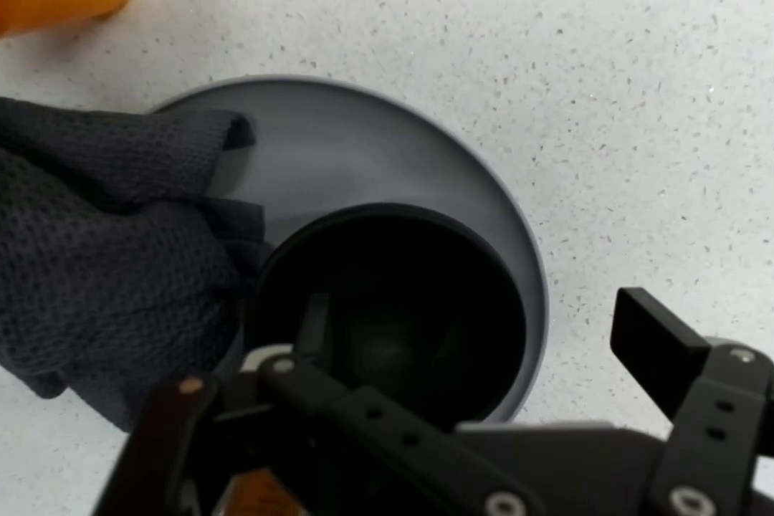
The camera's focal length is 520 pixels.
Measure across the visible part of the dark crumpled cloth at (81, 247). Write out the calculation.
Actual span ≈ 12.8 cm
Edges: (69, 388), (94, 111)
Span in pixels = √((94 - 69)² + (388 - 111)²) = 278 px
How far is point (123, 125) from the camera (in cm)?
22.5
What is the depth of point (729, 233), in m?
0.265
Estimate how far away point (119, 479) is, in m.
0.081
